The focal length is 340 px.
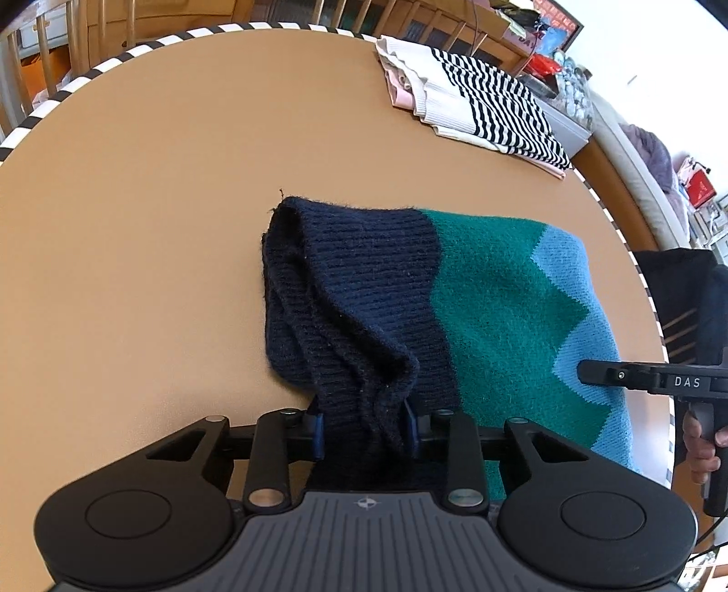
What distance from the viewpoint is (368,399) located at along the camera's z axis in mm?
125

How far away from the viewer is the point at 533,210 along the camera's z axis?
0.32m

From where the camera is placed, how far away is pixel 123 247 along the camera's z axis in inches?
6.07

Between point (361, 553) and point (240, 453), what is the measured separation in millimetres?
57

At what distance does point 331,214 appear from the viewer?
0.480 feet

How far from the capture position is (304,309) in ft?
0.47

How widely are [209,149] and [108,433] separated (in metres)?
0.19

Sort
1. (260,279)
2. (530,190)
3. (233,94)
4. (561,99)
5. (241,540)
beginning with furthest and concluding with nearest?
1. (561,99)
2. (530,190)
3. (233,94)
4. (260,279)
5. (241,540)

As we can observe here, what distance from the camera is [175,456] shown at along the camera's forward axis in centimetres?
7.5

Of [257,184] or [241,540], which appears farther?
[257,184]

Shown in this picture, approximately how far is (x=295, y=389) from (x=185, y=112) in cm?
23.6

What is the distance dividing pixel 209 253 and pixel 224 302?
32mm

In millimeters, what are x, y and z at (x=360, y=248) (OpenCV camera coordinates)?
(-3, -30, 149)

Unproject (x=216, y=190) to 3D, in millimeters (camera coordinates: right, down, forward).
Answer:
(-95, -80, 192)

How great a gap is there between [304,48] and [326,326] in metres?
0.38

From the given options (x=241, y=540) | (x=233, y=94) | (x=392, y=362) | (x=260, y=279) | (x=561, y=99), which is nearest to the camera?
(x=241, y=540)

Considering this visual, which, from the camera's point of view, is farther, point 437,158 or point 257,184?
point 437,158

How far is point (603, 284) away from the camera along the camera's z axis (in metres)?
0.34

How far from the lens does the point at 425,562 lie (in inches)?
1.72

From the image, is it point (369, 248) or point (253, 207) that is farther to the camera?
point (253, 207)

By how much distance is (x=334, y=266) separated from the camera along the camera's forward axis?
0.14 meters

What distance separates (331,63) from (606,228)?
46.0 cm

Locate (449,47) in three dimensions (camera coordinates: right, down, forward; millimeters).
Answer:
(199, -654, 626)
